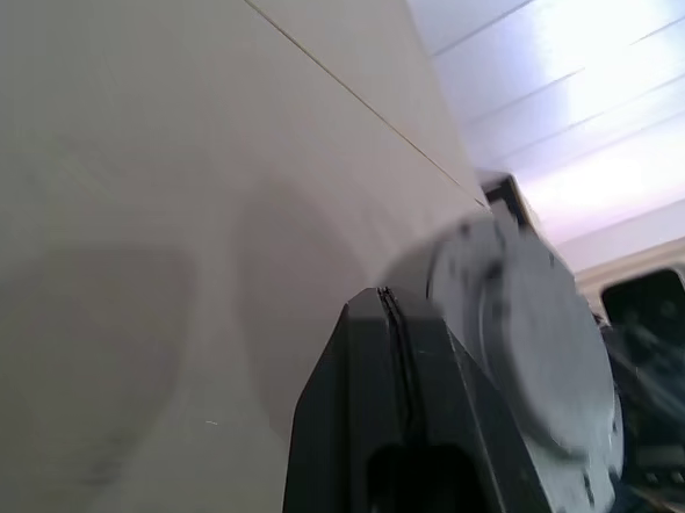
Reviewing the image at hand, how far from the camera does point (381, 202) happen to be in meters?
0.272

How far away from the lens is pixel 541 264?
0.132m

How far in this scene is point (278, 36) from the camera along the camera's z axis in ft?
0.759

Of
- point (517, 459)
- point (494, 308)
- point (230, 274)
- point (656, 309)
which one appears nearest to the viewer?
point (517, 459)

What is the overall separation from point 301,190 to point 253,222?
4.2 cm

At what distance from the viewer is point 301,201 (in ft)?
0.626

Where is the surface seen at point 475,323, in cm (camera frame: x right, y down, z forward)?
(3.1, 1.6, 10.8)

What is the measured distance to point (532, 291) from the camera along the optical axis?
4.75 inches

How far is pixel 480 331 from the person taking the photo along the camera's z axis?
0.107 meters

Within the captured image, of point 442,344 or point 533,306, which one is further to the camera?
point 533,306

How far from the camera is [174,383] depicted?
10.5 cm

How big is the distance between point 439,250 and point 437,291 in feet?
0.045

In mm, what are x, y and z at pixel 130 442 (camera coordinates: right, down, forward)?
(-40, 35, 85)

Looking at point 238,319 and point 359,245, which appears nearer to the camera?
point 238,319

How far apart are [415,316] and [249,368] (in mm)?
69

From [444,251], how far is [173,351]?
0.229 feet

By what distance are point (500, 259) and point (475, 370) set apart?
60 mm

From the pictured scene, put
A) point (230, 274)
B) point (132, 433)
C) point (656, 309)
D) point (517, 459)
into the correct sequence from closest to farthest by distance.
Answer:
point (517, 459) → point (132, 433) → point (230, 274) → point (656, 309)

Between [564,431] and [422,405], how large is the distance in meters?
0.067

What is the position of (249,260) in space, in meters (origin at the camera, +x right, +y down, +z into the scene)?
(-0.030, 0.001, 0.147)

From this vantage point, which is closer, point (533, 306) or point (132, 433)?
point (132, 433)

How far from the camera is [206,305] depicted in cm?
12.5

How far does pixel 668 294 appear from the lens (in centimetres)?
21.9
